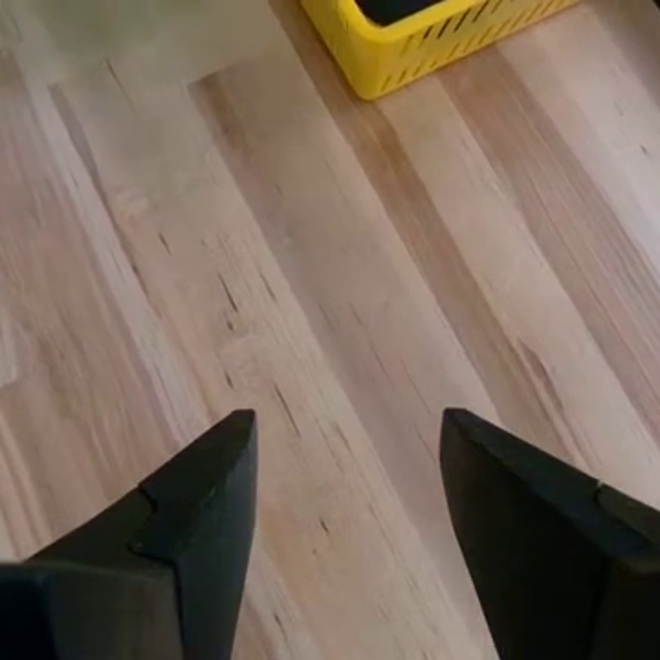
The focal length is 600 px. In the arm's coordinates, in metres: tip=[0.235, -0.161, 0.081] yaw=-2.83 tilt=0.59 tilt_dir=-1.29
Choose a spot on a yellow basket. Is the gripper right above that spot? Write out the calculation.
Yellow basket: at (385, 54)
Going straight down, the gripper lands at: (329, 451)
Gap right in the image ≈ 0.016 m
Gap up in the image ≈ 0.117 m
Image right, in the arm's axes = (cos(yaw), sin(yaw)) = (cos(-2.83), sin(-2.83)) = (-0.952, -0.307)
Image up, in the arm's axes = (-sin(yaw), cos(yaw)) = (0.307, -0.952)
Move = gap right * image right + gap up * image up = 0.016 * (-0.952, -0.307) + 0.117 * (0.307, -0.952) = (0.021, -0.116) m
Target = tip + move = (0.235, -0.161) + (0.021, -0.116) = (0.256, -0.277) m
Length of the move = sqrt(0.021^2 + (-0.116)^2) = 0.118 m
Lined up (within 0.02 m)? 0.118 >= 0.02, so no
